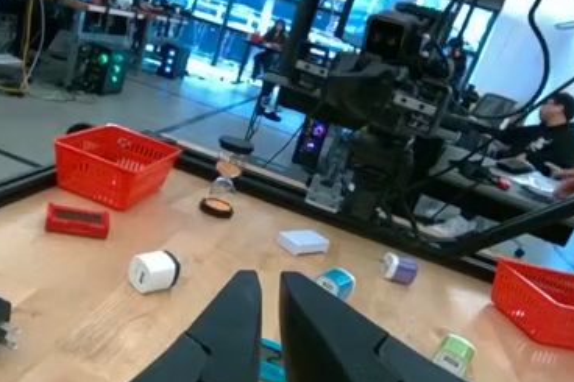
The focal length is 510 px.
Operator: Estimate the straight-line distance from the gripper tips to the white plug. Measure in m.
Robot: Approximately 0.33 m.
